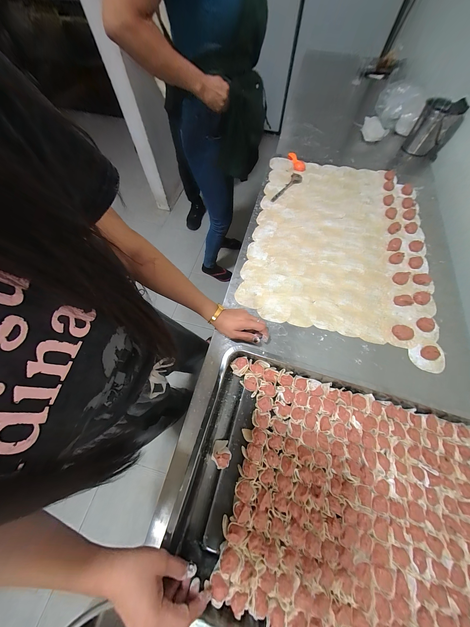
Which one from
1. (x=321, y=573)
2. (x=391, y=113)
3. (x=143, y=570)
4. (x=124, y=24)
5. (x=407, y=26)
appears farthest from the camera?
(x=407, y=26)

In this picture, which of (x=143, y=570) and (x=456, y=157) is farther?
(x=456, y=157)

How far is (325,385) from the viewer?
417mm

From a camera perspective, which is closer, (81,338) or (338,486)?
(81,338)

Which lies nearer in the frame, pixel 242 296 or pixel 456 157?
pixel 242 296

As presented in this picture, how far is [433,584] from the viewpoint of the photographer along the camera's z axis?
29.7cm

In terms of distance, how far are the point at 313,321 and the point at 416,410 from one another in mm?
258

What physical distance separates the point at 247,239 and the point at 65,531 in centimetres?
68.1

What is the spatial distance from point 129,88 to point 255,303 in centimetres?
163.9

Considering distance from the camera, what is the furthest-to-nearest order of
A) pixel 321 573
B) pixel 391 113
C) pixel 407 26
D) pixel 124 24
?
pixel 407 26 → pixel 391 113 → pixel 124 24 → pixel 321 573

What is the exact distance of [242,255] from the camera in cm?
59.1

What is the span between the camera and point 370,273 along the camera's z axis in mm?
558

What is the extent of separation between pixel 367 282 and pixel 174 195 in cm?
166.4

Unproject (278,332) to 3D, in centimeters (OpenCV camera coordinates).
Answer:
(10.5, 4.7, 49.2)

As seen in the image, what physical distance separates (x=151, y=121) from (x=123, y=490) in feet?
6.898

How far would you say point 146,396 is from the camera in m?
0.391

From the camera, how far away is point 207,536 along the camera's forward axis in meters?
0.337

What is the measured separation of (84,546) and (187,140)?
1.170m

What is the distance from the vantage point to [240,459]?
1.253 ft

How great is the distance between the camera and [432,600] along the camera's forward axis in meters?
0.290

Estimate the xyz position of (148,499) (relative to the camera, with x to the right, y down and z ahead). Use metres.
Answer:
(-0.385, 0.830, 0.905)

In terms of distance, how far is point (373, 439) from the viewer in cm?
37.3

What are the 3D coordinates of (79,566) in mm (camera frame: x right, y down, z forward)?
(-196, 320, 256)
